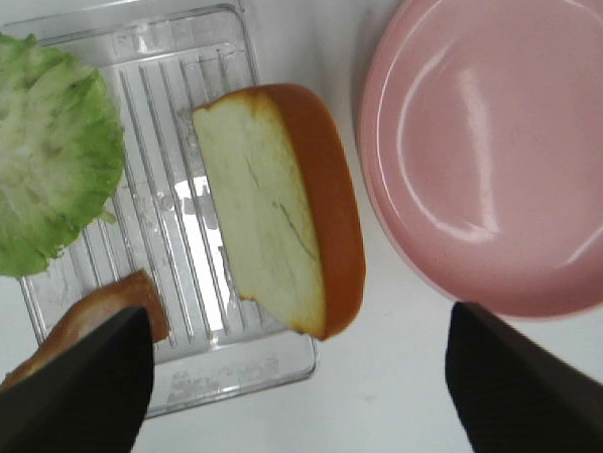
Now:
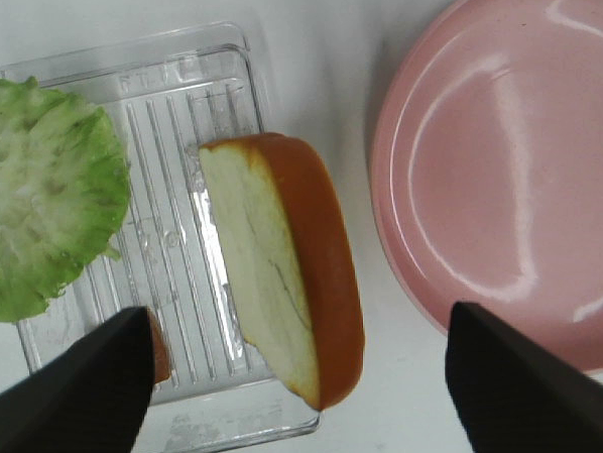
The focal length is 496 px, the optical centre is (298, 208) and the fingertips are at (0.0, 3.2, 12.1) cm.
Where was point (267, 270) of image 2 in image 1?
[271, 214]
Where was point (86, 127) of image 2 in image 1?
[81, 90]
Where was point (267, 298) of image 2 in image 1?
[269, 242]
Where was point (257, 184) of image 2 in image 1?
[262, 129]
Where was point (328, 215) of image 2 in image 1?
[332, 151]
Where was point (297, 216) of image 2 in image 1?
[305, 152]
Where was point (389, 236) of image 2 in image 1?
[378, 195]
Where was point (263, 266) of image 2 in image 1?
[266, 212]
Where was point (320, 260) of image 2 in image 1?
[326, 193]
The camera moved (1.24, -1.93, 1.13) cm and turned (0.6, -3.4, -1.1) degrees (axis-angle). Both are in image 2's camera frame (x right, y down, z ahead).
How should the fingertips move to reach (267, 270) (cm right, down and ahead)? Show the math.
In image 1: (271, 214)
Lens distortion: small
Corrected for the turn = (271, 214) rotated by (-0.6, 3.4, 1.1) degrees = (300, 219)
Parallax in y = 219 - 270 = -51 px
Pixels from centre = 219 - 208 = 11 px
Depth = (focal length · move down - pixels from centre · move ahead) / parallax = (496 · (-1.93) - 11 · 1.13) / (-51) = (-957.28 - 12.43) / (-51) = -969.71 / (-51) = 19.0 cm
Right of the camera = (x - centre x) · depth / focal length = (267 - 298) · 19.0 / 496 = -1.2 cm
Down from the camera = (y - centre y) · depth / focal length = (270 - 208) · 19.0 / 496 = 2.4 cm
From the fingertips = (right, down, depth) - fingertips = (-1.2, 2.4, 19.0) - (0.0, 3.2, 12.1) = (-1.2, -0.8, 6.9) cm
Between the fingers? no
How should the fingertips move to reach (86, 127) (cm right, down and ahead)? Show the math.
In image 1: (81, 90)
Lens distortion: small
Corrected for the turn = (81, 90) rotated by (-0.6, 3.4, 1.1) degrees = (118, 94)
Parallax in y = 94 - 127 = -33 px
Pixels from centre = 94 - 208 = -114 px
Depth = (focal length · move down - pixels from centre · move ahead) / parallax = (496 · (-1.93) - (-114) · 1.13) / (-33) = (-957.28 - (-128.82)) / (-33) = -828.46 / (-33) = 25.1 cm
Right of the camera = (x - centre x) · depth / focal length = (86 - 298) · 25.1 / 496 = -10.7 cm
Down from the camera = (y - centre y) · depth / focal length = (127 - 208) · 25.1 / 496 = -4.1 cm
From the fingertips = (right, down, depth) - fingertips = (-10.7, -4.1, 25.1) - (0.0, 3.2, 12.1) = (-10.7, -7.3, 13.0) cm
Between the fingers? no
